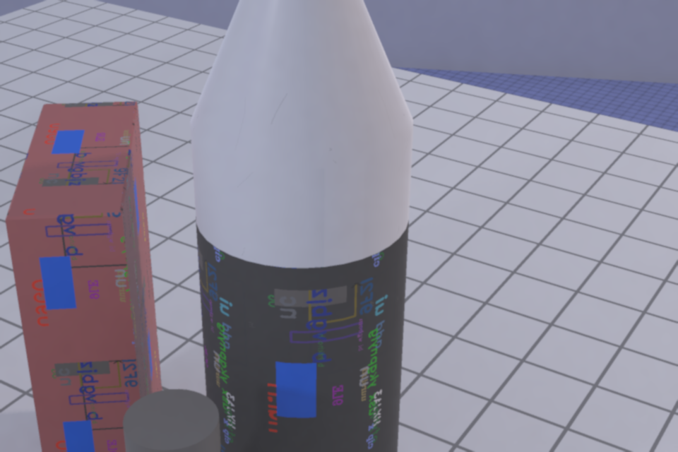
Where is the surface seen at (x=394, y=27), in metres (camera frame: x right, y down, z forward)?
(0.173, -0.621, 3.369)

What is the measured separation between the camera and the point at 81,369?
1.290ft

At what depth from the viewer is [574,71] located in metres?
3.36

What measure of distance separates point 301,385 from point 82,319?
8.2 cm

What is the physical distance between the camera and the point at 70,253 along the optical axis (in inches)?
14.56

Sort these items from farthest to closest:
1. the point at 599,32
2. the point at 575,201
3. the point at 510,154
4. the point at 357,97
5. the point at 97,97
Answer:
1. the point at 599,32
2. the point at 97,97
3. the point at 510,154
4. the point at 575,201
5. the point at 357,97

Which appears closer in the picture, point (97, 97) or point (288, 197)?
point (288, 197)

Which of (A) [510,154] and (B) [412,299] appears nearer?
(B) [412,299]

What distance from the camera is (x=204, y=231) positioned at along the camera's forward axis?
14.50 inches

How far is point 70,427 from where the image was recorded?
0.41 metres

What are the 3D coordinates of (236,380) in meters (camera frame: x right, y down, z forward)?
(-0.037, 0.055, 0.385)

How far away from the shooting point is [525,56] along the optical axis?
335.8 cm

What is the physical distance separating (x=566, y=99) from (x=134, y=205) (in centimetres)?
292.6

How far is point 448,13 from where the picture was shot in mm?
3324

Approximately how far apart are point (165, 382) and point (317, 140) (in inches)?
9.70

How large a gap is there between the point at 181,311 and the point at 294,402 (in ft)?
0.76

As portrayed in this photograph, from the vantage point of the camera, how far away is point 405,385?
1.782 feet
